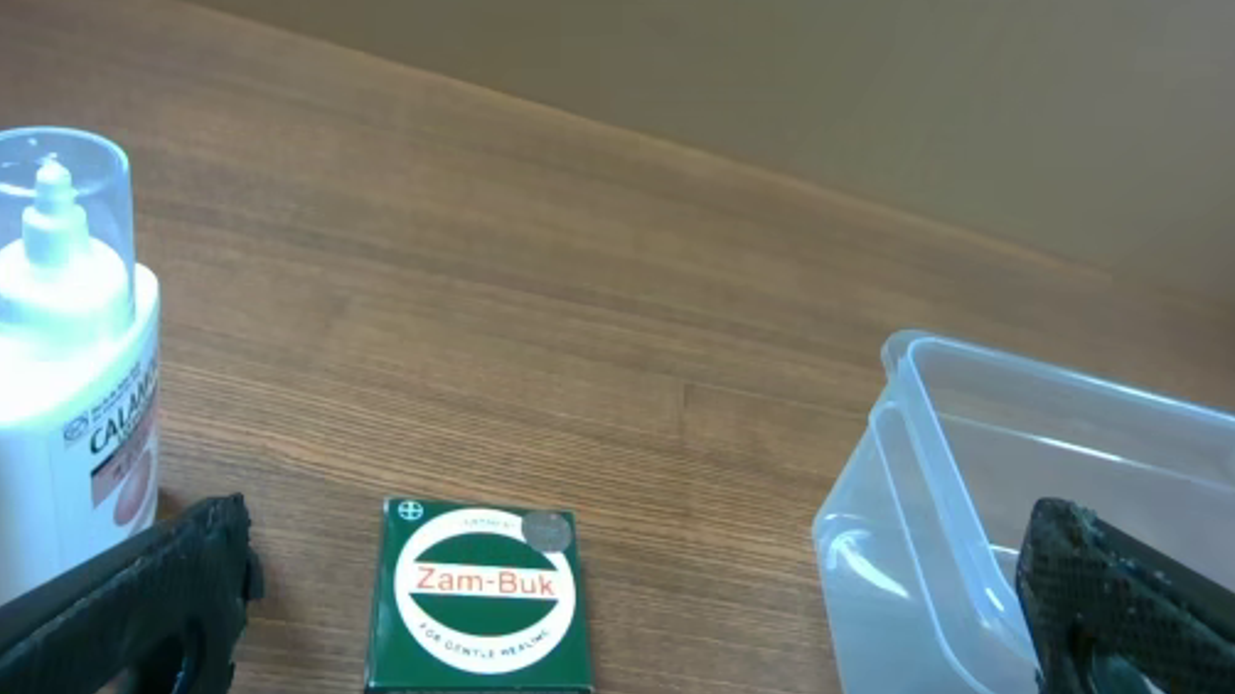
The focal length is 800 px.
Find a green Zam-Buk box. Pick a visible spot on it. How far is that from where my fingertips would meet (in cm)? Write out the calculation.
Where the fingertips would meet: at (634, 538), depth ~ 9.5 cm
Green Zam-Buk box: at (473, 596), depth ~ 23.8 cm
Forward = object depth - fingertip depth = 23.8 - 9.5 = 14.3 cm
Right of the fingertips ~ -5.0 cm
Down from the fingertips ~ 6.8 cm
Distance = sqrt(forward**2 + right**2 + down**2) = sqrt(14.3**2 + (-5.0)**2 + 6.8**2) = 16.6 cm
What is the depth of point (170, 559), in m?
0.079
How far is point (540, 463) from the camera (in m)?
0.323
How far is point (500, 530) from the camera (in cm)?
26.1
